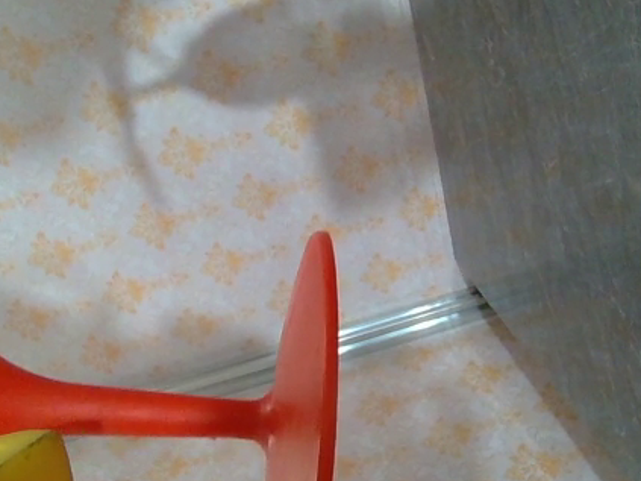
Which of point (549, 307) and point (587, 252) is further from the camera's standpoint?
point (549, 307)

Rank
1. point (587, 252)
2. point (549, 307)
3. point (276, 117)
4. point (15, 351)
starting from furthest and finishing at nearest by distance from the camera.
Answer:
point (15, 351) > point (276, 117) > point (549, 307) > point (587, 252)

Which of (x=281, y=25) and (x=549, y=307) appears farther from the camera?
(x=281, y=25)

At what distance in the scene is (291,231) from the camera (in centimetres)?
72.7

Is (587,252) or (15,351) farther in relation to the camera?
(15,351)

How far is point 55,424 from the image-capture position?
0.142 meters

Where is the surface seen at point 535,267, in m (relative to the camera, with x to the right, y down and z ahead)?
(0.178, 0.023, 0.486)

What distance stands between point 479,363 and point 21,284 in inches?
21.56

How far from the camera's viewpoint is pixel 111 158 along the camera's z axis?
0.666 metres

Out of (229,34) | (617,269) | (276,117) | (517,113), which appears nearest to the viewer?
(617,269)

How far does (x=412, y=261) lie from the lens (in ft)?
2.504

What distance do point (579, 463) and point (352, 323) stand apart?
1.077 feet

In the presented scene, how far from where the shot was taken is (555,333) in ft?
1.573

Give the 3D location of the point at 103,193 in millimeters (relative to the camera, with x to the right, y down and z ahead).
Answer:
(-244, -53, 681)

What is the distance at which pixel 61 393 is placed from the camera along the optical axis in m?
0.146

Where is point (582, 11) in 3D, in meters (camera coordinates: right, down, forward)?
(0.138, -0.120, 0.306)

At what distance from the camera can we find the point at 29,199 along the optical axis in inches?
26.48

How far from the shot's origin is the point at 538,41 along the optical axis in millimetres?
366

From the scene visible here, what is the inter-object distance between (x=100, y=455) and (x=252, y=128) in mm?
433

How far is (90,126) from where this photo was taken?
65.0 cm

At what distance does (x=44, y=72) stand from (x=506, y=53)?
1.532 ft

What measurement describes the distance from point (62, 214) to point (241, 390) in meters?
0.302

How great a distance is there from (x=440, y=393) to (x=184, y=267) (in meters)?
0.337
